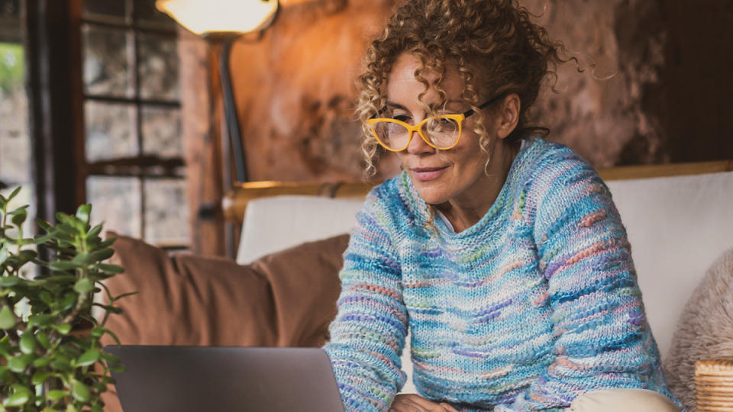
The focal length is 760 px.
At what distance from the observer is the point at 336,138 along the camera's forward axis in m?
3.90

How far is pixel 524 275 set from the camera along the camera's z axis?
128 cm

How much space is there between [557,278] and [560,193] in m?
0.14

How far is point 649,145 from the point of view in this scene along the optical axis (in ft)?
9.01

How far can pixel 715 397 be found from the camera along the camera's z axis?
1.04 metres

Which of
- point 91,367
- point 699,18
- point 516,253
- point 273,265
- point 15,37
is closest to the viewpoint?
point 91,367

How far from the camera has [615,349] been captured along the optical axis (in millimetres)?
1104

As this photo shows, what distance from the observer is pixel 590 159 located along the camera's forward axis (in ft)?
9.62

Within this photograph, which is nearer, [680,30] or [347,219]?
[347,219]

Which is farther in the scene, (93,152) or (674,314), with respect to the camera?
(93,152)

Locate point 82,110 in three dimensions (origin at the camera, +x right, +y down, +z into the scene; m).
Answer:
(-1.43, -0.48, 3.83)

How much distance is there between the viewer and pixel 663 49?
2.71 m

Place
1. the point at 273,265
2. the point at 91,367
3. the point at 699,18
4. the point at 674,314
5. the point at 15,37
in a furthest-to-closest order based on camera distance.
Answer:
the point at 15,37, the point at 699,18, the point at 273,265, the point at 674,314, the point at 91,367

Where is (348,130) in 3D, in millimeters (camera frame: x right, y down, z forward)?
(-91, -381, 3859)

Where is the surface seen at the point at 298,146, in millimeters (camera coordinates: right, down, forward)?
(-363, -318, 4047)

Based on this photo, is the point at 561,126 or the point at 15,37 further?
the point at 15,37

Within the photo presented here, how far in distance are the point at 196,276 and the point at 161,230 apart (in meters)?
2.41

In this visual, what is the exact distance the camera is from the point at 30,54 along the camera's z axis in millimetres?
3695

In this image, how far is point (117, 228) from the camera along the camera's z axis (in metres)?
4.03

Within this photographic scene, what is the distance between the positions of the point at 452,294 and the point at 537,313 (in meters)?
0.16

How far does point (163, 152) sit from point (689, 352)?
129 inches

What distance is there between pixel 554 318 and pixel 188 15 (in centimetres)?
193

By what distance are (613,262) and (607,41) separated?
1879mm
